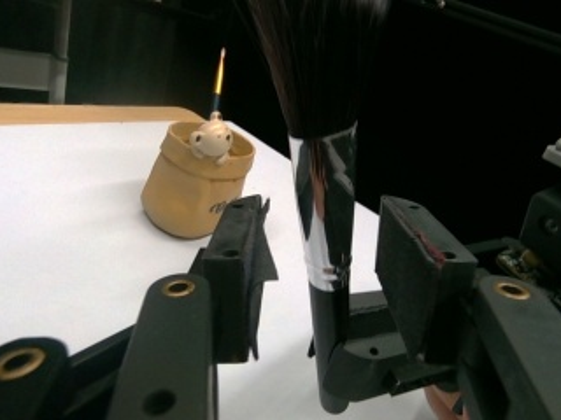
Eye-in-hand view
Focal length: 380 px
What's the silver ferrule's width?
0.013 meters
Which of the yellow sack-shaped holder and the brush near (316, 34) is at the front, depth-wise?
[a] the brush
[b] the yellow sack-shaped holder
[a] the brush
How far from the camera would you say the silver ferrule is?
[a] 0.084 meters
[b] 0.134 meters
[a] 0.084 meters
